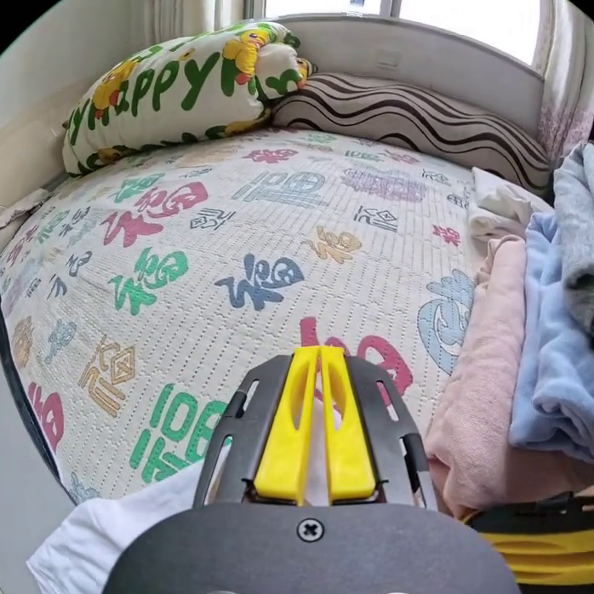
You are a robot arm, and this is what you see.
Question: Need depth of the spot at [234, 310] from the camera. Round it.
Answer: 25 centimeters.

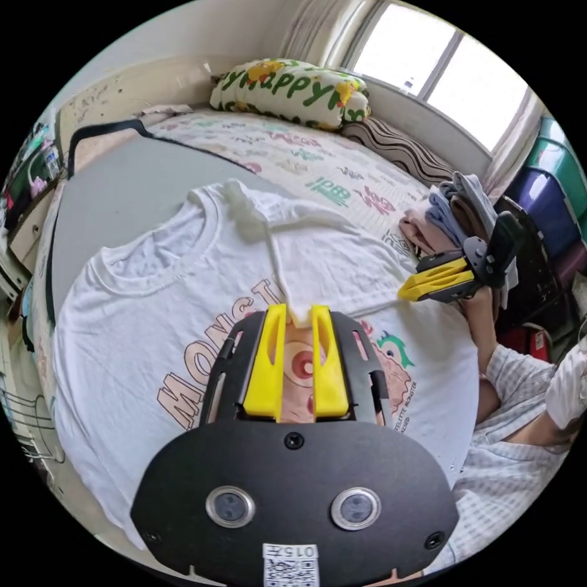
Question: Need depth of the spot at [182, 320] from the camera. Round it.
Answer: 16 centimeters.

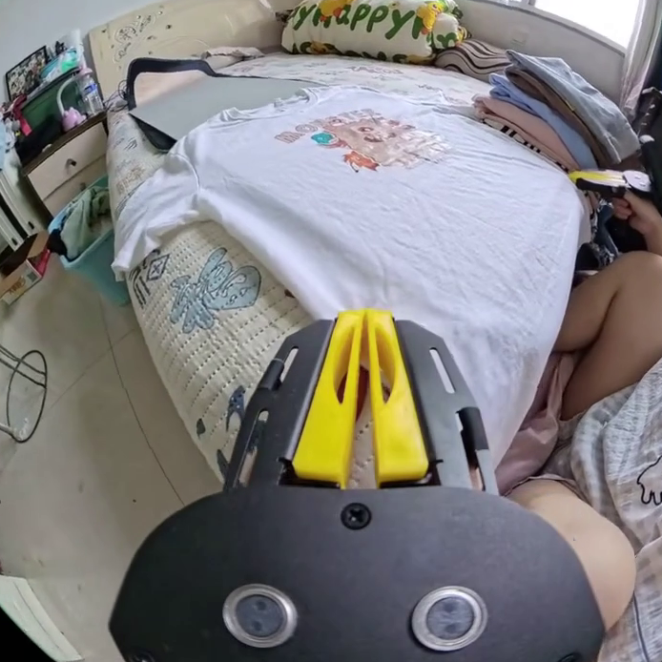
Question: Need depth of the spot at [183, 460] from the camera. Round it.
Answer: 66 centimeters.

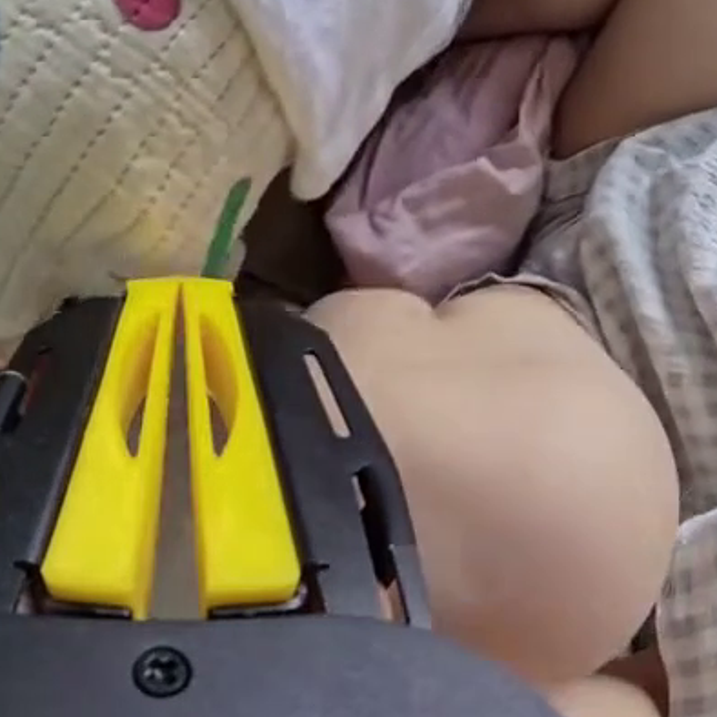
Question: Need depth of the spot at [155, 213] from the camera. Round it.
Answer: 16 centimeters.

